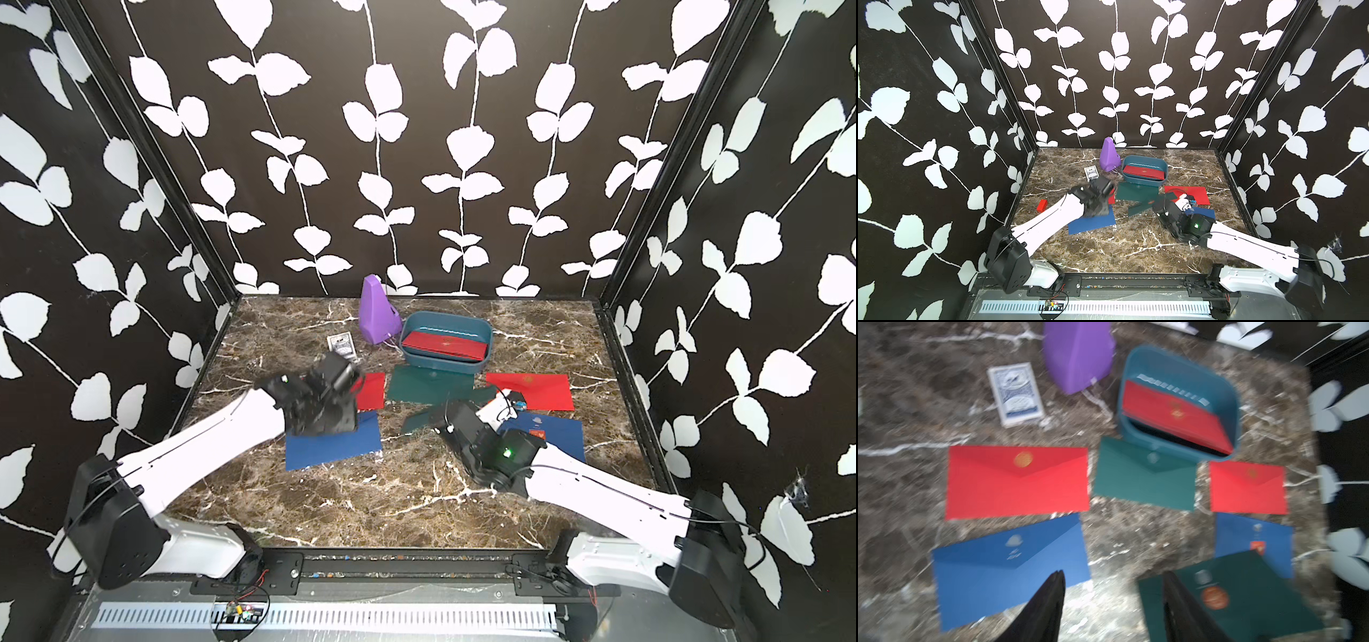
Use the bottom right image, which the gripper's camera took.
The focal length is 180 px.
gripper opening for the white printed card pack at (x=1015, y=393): 7.0 cm
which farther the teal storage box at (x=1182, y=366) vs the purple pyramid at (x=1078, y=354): the teal storage box
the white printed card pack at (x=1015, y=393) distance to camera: 30.1 cm
